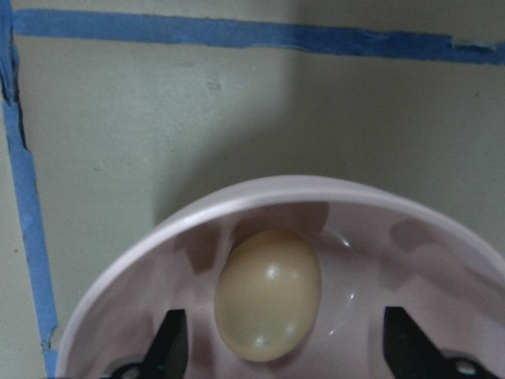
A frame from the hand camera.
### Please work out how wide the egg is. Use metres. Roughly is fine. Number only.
0.04

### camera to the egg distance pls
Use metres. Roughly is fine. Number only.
0.14

